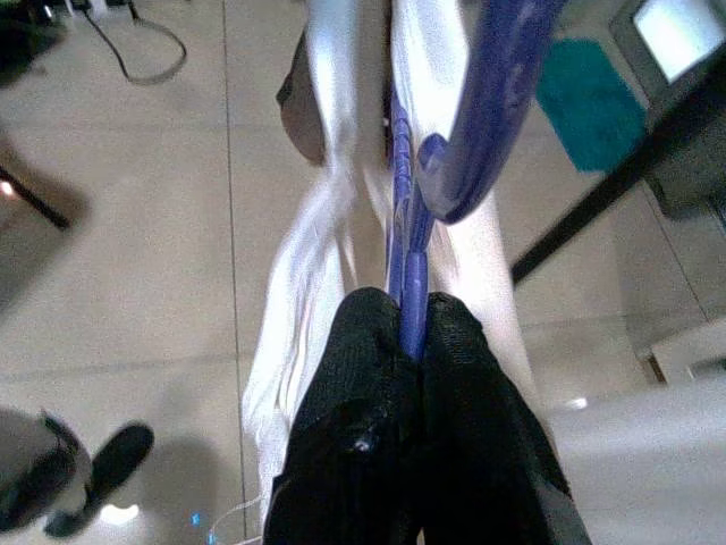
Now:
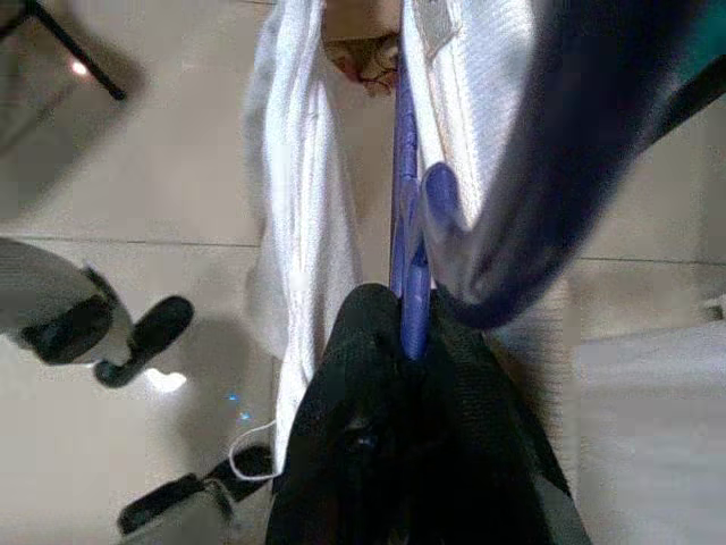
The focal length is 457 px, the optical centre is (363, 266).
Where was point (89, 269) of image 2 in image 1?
[47, 418]
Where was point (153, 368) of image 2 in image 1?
[111, 505]
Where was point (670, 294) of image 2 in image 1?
[609, 350]
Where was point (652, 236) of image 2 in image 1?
[582, 298]
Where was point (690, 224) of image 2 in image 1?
[611, 283]
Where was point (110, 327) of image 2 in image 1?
[71, 479]
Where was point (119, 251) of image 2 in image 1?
[68, 382]
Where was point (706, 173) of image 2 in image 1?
[614, 237]
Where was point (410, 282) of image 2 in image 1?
on the gripper
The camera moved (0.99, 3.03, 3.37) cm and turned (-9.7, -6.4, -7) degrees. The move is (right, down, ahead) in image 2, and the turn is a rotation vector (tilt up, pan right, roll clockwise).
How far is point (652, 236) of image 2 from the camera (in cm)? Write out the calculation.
In image 1: (582, 298)
Lens distortion: small
Corrected for the turn = (582, 298) rotated by (9.7, 6.4, 7) degrees = (647, 252)
Parallax in y = 252 - 236 = 16 px
Pixels from centre = 252 - 266 = -14 px
Depth = (focal length × move down - pixels from centre × move ahead) / parallax = (457 × 3.03 - (-14) × 3.37) / 16 = (1384.71 - (-47.18)) / 16 = 1431.89 / 16 = 89.5 cm
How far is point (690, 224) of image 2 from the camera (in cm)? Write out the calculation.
In image 1: (611, 283)
Lens distortion: small
Corrected for the turn = (611, 283) rotated by (9.7, 6.4, 7) degrees = (683, 240)
Parallax in y = 240 - 224 = 16 px
Pixels from centre = 240 - 266 = -26 px
Depth = (focal length × move down - pixels from centre × move ahead) / parallax = (457 × 3.03 - (-26) × 3.37) / 16 = (1384.71 - (-87.62)) / 16 = 1472.33 / 16 = 92.0 cm
